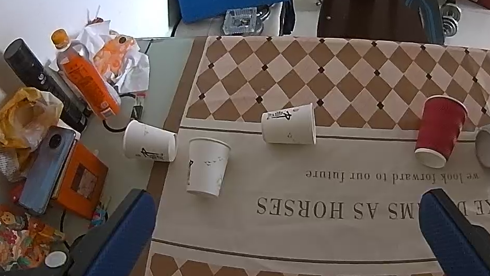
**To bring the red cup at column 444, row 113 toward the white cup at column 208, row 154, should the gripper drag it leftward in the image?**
Yes.

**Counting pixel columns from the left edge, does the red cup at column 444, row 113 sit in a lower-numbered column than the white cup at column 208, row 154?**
No.

